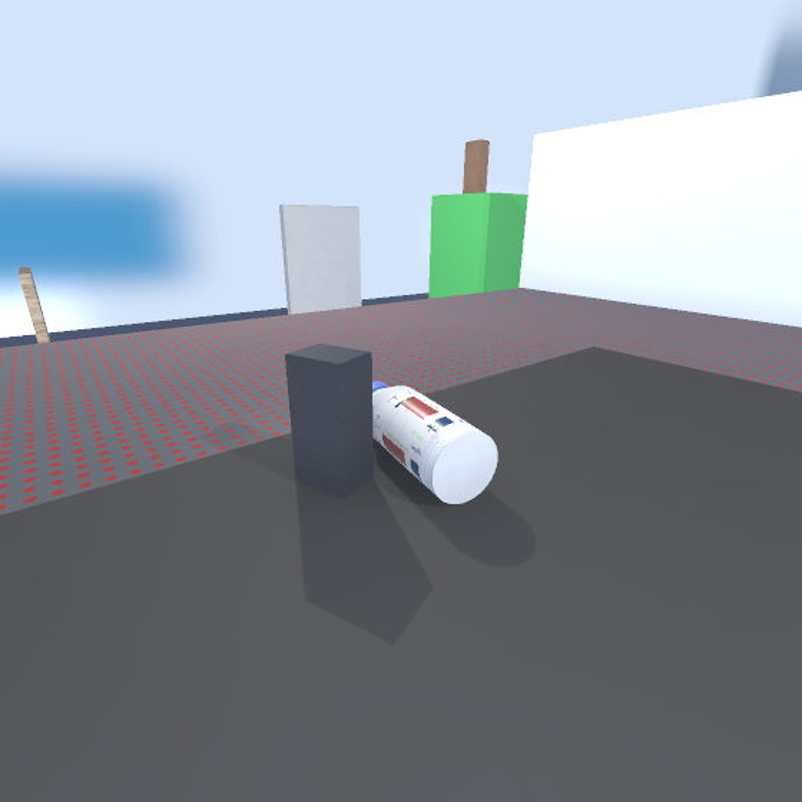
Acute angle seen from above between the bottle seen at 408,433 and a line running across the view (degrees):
62 deg
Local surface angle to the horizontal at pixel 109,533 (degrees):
0 deg
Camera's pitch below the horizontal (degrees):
21 deg
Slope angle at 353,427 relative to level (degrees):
90 deg
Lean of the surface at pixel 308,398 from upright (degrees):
0 deg
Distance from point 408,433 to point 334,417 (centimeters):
4.8 centimeters
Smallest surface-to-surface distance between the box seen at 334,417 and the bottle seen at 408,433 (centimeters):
1.2 centimeters
